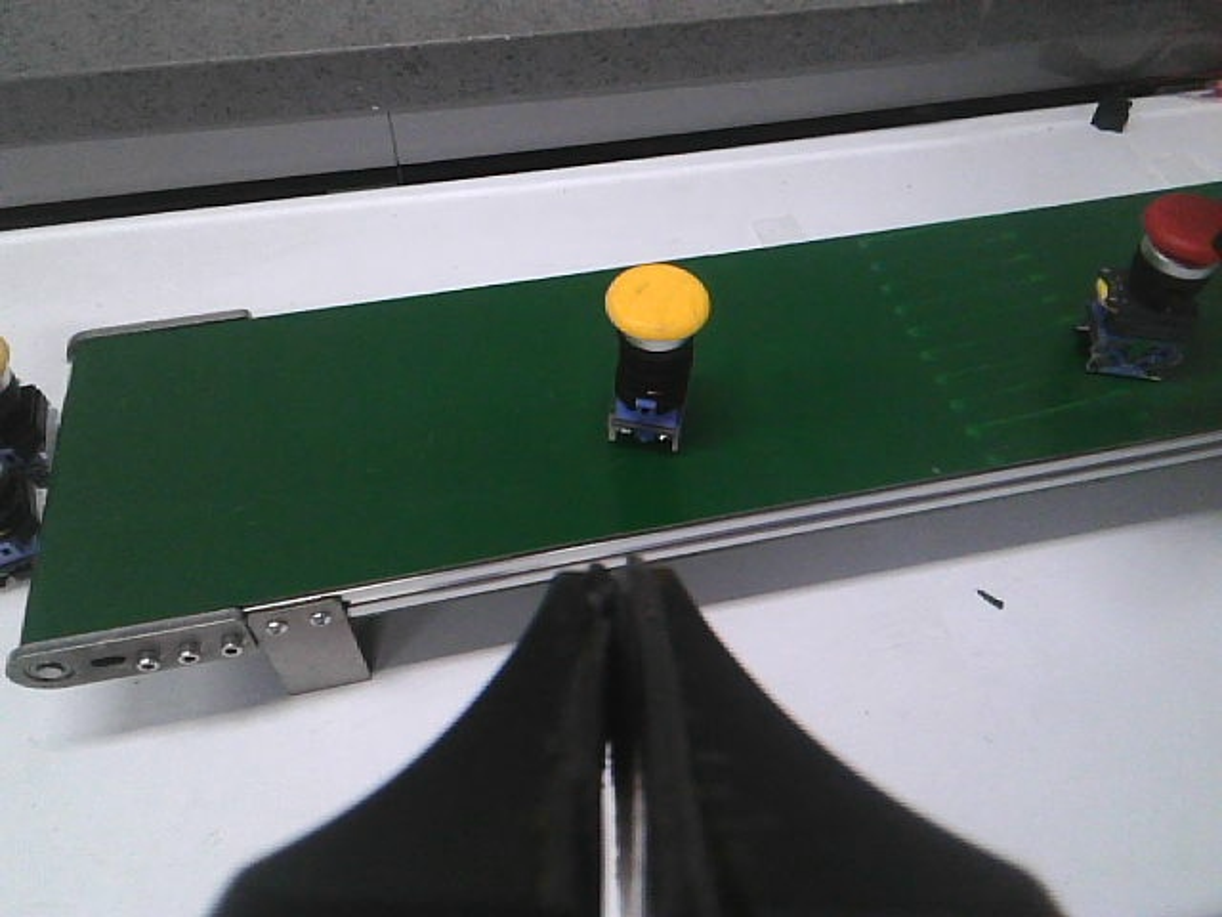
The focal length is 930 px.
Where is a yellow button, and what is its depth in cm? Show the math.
Pixel: (655, 300)
Edge pixels: (606, 302), (709, 302)
Span in pixels = 709 − 606 = 103 px
Actual span ≈ 3.6 cm
Distance from the camera = focal length × actual span / span in pixels = 930 × 3.6 / 103 = 32.5 cm
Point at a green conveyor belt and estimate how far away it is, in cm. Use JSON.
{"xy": [243, 463], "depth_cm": 37.6}
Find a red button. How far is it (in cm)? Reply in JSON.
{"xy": [1180, 220], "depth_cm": 36.4}
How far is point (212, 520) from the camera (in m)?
0.359
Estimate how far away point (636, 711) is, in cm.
9.5
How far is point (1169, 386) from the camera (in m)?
0.406
